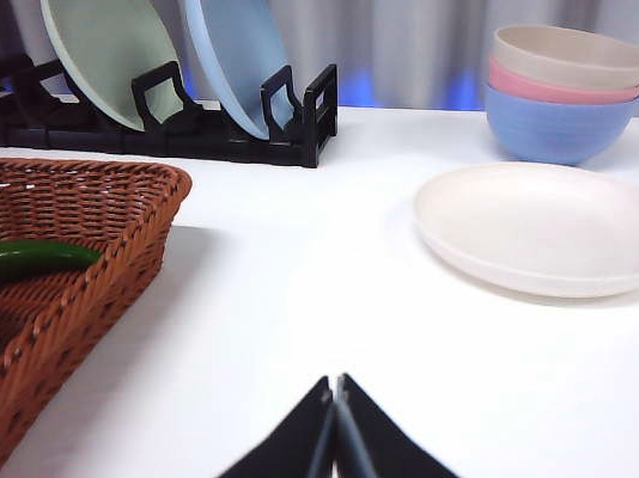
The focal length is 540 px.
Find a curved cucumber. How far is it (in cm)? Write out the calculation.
Pixel: (4, 262)
Edge pixels: (18, 240), (25, 278)
Apparent span = sqrt((25 - 18)**2 + (278 - 240)**2) = 39 px
Physical span ~ 2.5 cm
Depth = focal length * physical span / apparent span = 540 * 2.5 / 39 = 34.6 cm
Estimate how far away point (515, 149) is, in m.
0.576
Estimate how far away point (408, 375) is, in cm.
31.1
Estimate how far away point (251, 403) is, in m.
0.294
